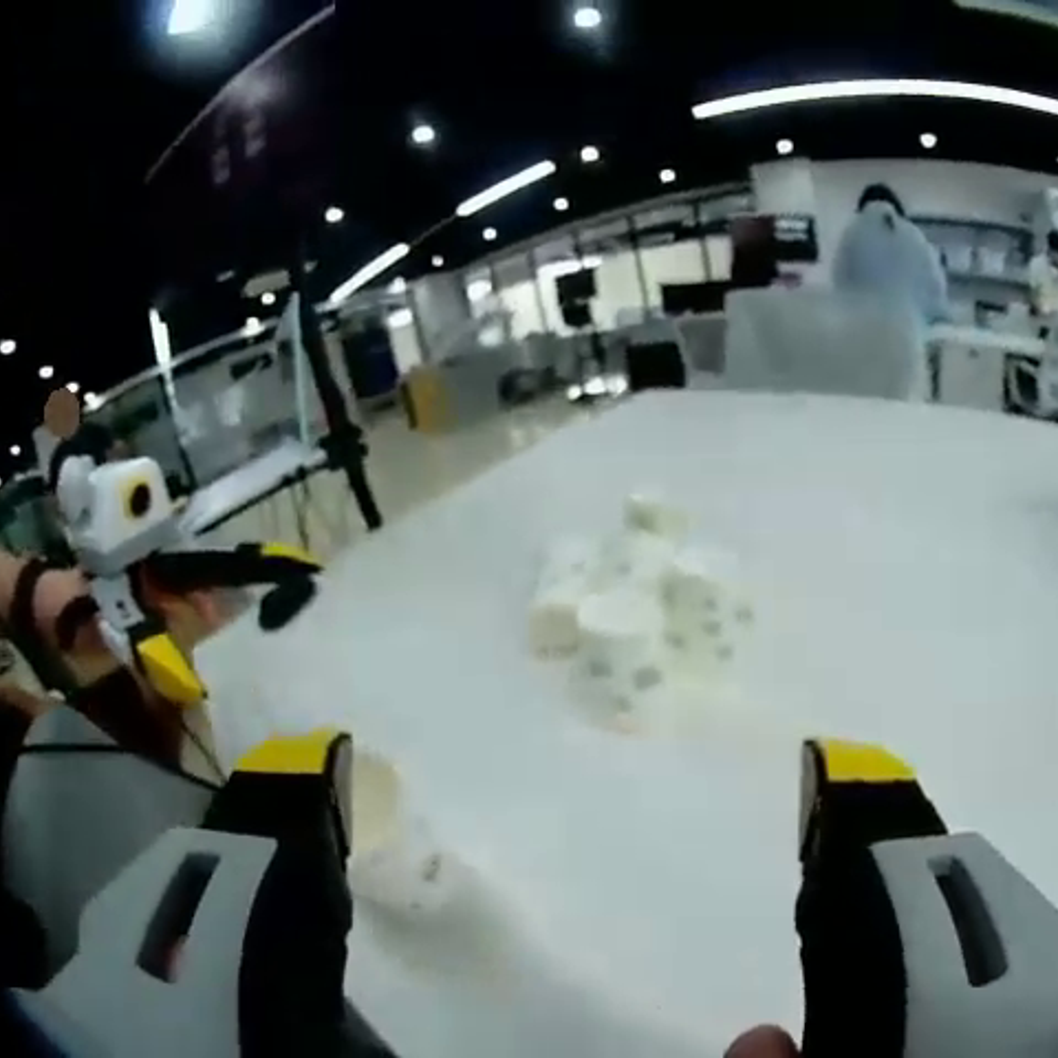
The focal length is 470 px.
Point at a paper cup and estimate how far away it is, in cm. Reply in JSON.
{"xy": [622, 671], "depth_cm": 26.0}
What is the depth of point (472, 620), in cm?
43.5
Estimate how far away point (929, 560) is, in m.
0.351
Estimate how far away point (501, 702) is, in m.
0.331
